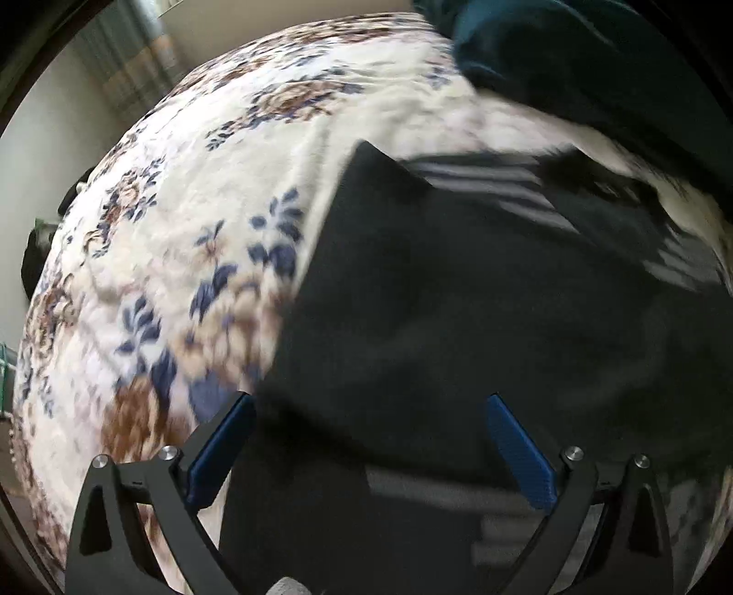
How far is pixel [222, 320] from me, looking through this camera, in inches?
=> 7.6 inches
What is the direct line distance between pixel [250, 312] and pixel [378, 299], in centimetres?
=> 9.2 centimetres
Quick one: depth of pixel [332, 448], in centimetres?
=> 15.2 centimetres
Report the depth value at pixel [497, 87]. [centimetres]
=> 26.2 centimetres
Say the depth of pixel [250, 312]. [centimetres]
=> 19.3 centimetres
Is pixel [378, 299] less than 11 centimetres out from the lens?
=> No
